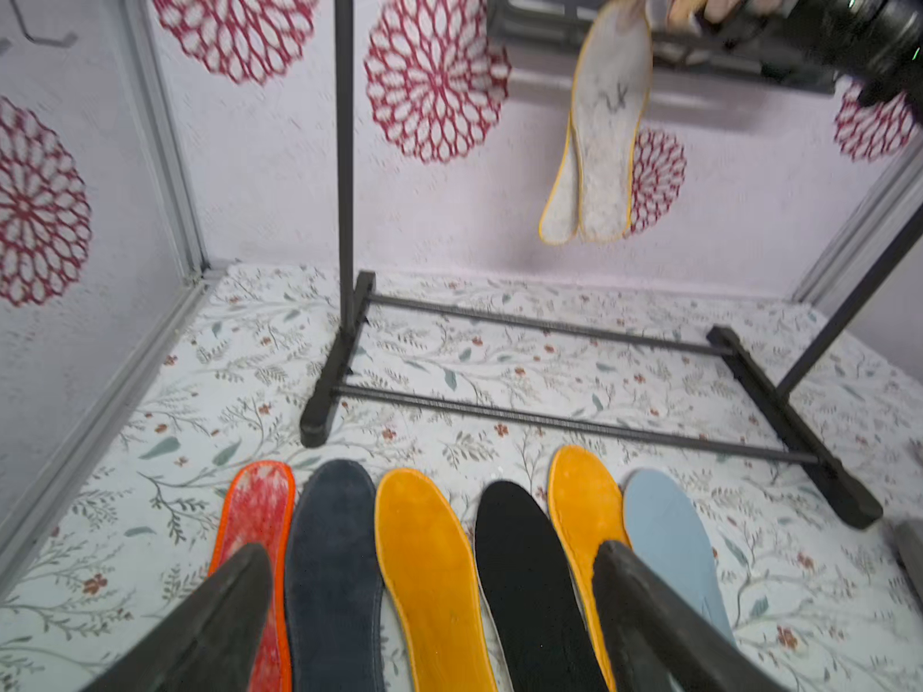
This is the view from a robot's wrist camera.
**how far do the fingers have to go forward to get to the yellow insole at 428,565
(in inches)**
Looks like 5.5 inches.

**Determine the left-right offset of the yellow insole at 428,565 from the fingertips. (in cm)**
Looks like 1.1 centimetres left.

